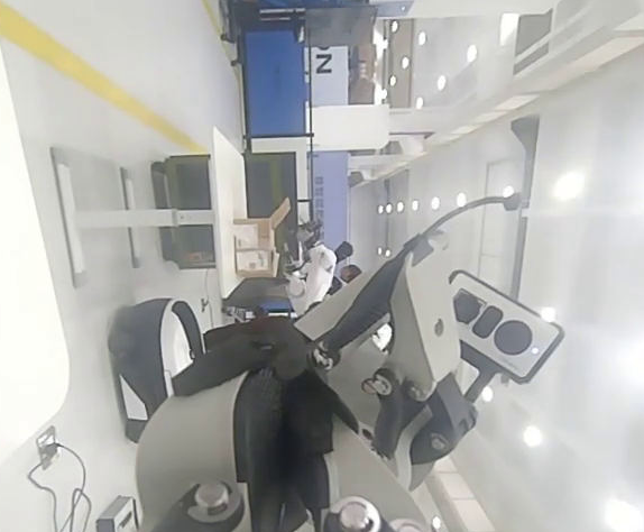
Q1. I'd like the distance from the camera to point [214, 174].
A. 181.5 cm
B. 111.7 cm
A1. A

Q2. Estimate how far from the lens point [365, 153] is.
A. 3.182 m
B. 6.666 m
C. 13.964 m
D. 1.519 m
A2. B

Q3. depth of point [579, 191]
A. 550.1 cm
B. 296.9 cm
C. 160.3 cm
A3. A

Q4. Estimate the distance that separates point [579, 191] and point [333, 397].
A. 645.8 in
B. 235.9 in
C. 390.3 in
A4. B

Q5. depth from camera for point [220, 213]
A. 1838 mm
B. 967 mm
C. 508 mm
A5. A

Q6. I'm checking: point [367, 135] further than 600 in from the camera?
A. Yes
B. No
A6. B

